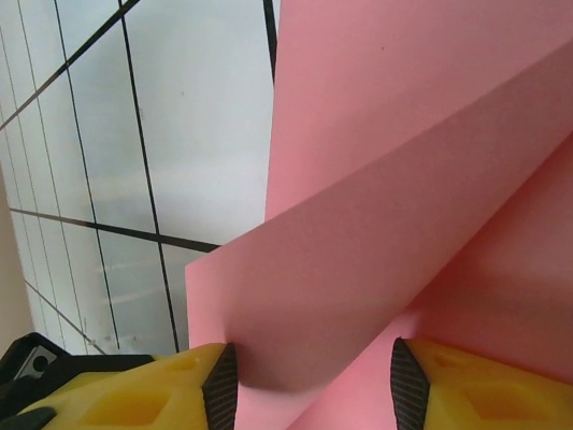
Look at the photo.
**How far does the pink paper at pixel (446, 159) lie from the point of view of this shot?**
Estimated at 2.7 in.

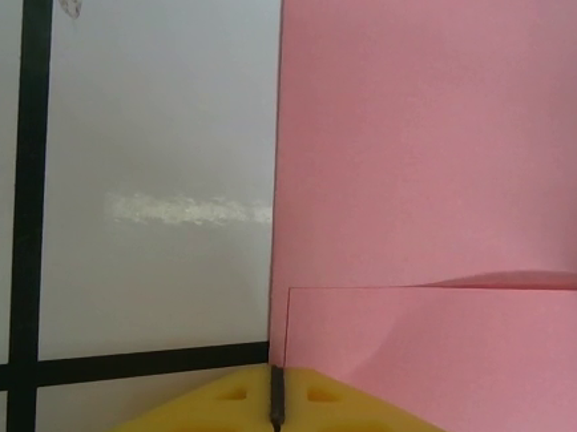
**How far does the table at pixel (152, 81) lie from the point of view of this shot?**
Estimated at 3.2 in.

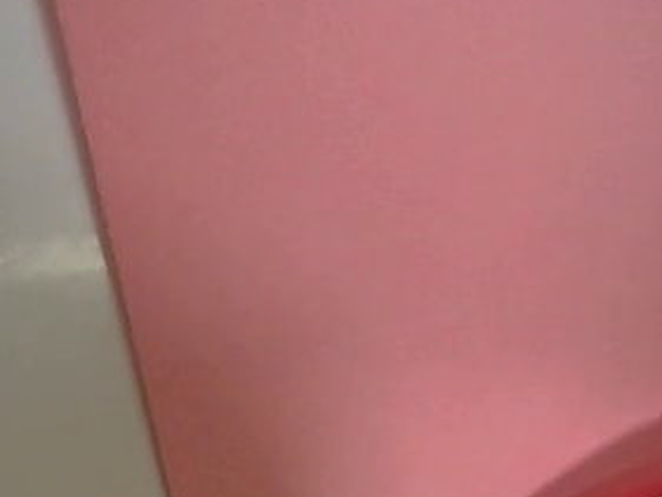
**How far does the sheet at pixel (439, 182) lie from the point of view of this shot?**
Estimated at 3.9 in.

